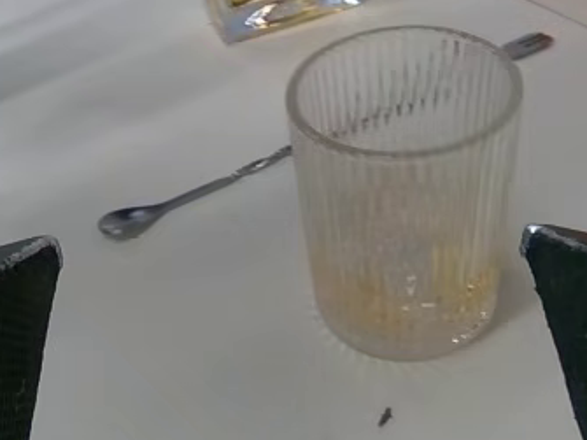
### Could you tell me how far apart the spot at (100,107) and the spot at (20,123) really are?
4.6 centimetres.

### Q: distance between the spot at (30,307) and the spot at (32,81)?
35.7 centimetres.

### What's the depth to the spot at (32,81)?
40.5 centimetres.

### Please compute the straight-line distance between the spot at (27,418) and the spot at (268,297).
18.9 centimetres.

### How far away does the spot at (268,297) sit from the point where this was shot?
27.2 centimetres.

